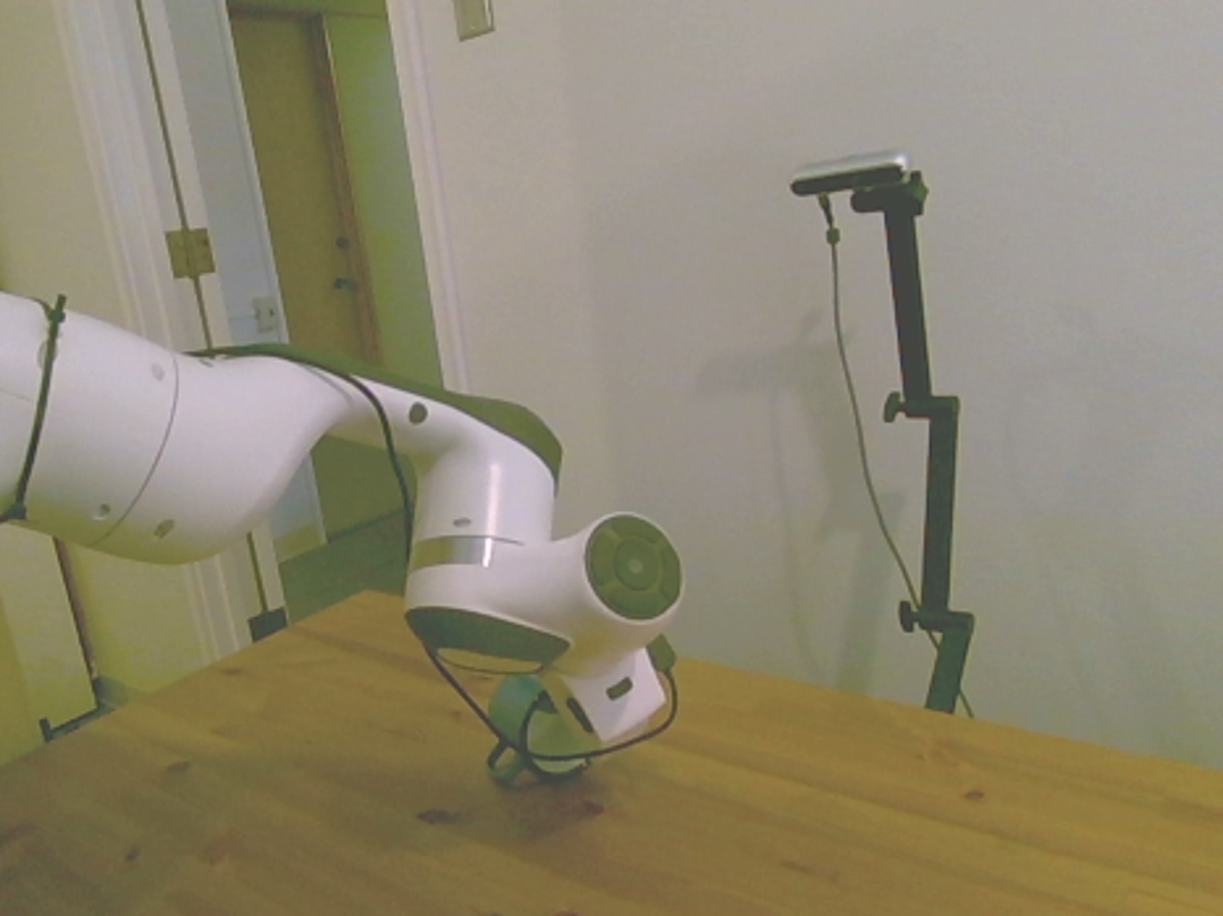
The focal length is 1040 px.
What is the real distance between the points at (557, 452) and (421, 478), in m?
0.10
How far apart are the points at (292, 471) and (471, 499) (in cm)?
15.5
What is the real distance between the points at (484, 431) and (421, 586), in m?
0.11
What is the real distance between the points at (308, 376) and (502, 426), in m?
0.16
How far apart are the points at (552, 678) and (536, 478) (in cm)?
16.2
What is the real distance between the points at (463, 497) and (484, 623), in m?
0.08
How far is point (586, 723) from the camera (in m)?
0.76
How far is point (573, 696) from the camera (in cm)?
75.5
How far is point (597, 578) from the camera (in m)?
0.63
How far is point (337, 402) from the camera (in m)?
0.59
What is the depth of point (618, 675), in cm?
75.9
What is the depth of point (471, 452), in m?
0.68
